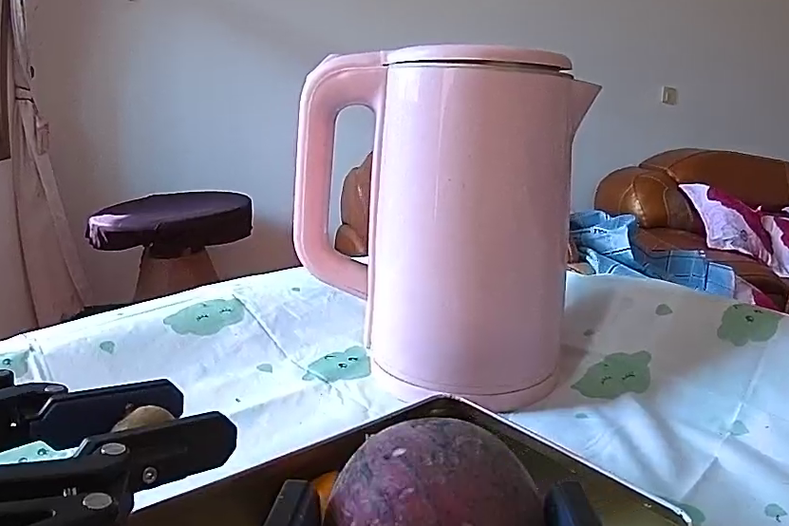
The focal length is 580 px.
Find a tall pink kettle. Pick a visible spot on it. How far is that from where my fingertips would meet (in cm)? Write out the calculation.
Where the fingertips would meet: at (433, 505), depth ≈ 12.9 cm
Tall pink kettle: at (460, 284), depth ≈ 35.5 cm
Ahead = object depth − fingertip depth = 35.5 − 12.9 = 22.6 cm
Right of the fingertips ≈ 1.9 cm
Down from the fingertips ≈ -7.3 cm
Distance = √(ahead² + right² + down²) = √(22.6² + 1.9² + (-7.3)²) = 23.8 cm
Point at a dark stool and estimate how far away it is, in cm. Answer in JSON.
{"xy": [171, 228], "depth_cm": 178.0}
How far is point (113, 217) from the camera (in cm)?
173.4
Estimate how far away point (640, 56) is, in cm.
244.9
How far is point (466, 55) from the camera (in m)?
0.30
